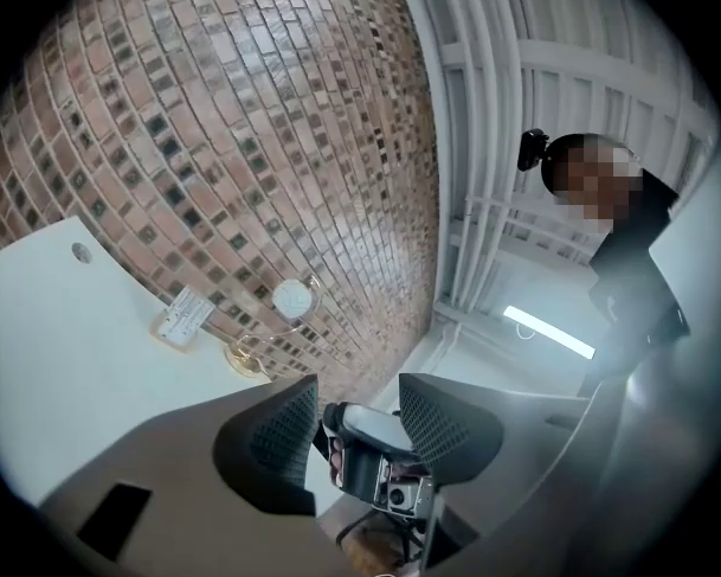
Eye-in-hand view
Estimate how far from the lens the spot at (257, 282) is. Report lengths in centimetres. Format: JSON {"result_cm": 57.5}
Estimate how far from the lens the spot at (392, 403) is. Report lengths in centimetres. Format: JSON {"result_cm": 259.3}
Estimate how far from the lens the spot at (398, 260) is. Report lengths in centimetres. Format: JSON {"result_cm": 121.5}
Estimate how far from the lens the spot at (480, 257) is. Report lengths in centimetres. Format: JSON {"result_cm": 165.2}
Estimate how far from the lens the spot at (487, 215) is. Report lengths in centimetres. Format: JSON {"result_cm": 121.3}
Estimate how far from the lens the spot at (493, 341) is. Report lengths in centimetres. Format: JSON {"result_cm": 215.2}
